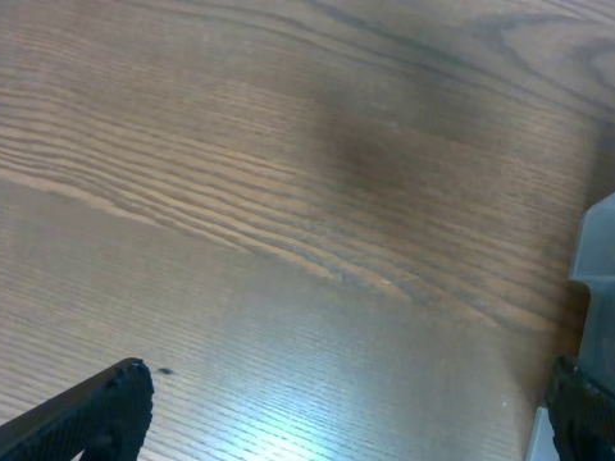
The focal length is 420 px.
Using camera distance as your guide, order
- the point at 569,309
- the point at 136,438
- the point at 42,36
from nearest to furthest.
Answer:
the point at 136,438
the point at 569,309
the point at 42,36

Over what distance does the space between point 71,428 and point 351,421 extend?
11.21 inches

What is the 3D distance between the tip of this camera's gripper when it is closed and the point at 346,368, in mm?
247

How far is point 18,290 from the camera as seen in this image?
368 mm

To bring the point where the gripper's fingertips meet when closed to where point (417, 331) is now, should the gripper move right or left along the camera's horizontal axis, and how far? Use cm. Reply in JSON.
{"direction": "right", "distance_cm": 8.2}

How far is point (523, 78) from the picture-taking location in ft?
1.17

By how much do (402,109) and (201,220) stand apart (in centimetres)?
20.1

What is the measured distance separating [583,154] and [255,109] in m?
0.29

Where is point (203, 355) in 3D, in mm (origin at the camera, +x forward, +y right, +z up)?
(342, -84, -101)

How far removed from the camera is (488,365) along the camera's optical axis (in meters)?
0.32

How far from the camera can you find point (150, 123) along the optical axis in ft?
1.26

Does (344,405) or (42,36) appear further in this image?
(42,36)

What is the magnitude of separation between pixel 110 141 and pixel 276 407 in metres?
0.27

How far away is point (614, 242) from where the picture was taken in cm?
31.8

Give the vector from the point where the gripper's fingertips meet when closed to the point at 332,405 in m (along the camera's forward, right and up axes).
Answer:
(0.230, 0.014, -0.103)

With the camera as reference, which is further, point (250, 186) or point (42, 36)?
point (42, 36)

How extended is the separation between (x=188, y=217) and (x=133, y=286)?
0.240ft

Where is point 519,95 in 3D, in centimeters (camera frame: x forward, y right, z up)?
(35.5, 18.8, 12.0)

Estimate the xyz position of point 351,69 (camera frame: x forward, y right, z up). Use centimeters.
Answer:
(37.5, 4.0, 14.6)

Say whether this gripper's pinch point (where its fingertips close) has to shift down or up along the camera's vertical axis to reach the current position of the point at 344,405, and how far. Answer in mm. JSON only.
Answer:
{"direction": "down", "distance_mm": 103}

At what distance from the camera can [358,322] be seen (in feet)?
1.10

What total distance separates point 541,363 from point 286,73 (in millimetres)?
327

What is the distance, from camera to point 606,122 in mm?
343

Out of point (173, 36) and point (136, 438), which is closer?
point (136, 438)

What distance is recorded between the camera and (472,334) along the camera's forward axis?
32.4cm

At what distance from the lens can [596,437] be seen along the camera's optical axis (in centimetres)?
6.4

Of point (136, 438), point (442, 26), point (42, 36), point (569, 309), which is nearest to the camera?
point (136, 438)
